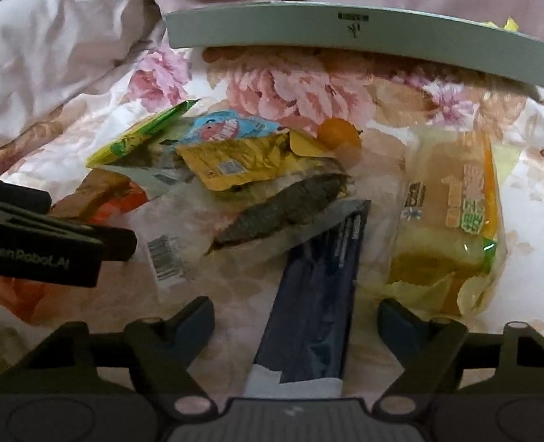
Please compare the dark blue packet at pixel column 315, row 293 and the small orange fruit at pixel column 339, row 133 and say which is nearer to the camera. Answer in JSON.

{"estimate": "dark blue packet"}

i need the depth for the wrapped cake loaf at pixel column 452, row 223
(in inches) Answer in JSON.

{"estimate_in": 5.2}

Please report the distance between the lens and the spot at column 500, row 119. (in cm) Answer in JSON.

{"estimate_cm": 22.8}

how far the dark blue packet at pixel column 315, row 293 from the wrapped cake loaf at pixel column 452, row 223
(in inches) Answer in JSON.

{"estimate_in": 2.6}

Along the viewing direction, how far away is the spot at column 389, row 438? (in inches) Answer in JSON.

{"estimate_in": 1.8}

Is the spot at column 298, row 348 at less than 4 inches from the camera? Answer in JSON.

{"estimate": false}

